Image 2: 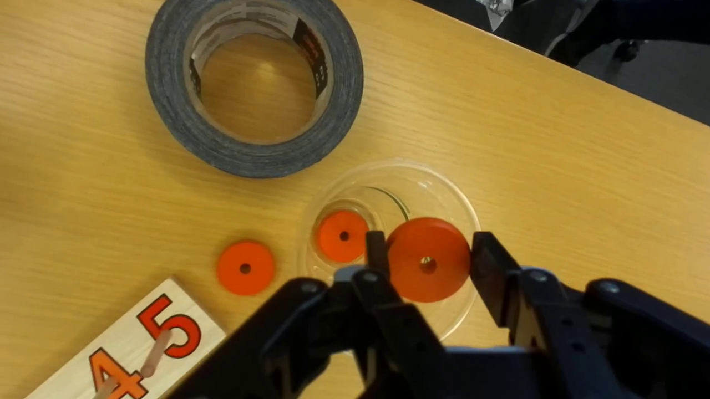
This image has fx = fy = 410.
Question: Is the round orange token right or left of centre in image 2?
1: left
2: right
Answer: 1

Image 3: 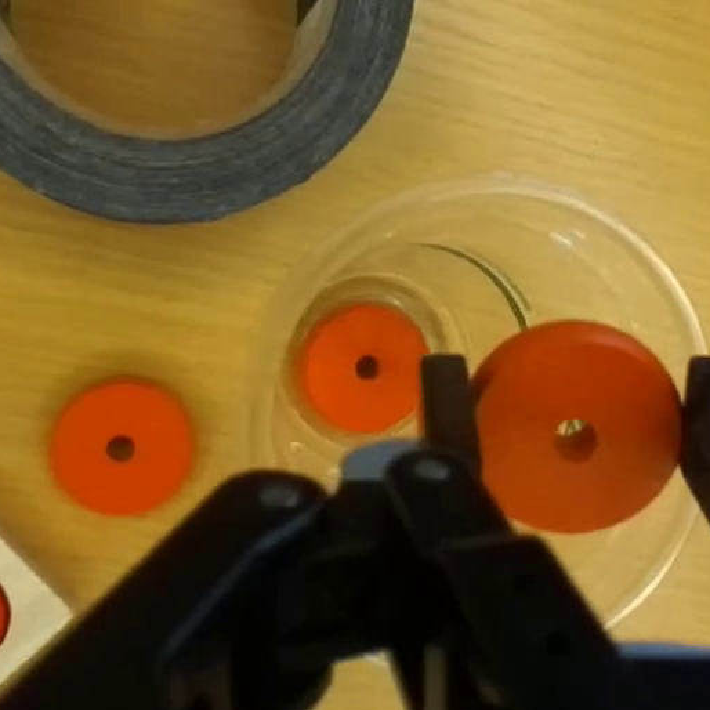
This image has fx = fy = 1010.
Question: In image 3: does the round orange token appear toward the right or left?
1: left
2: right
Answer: 1

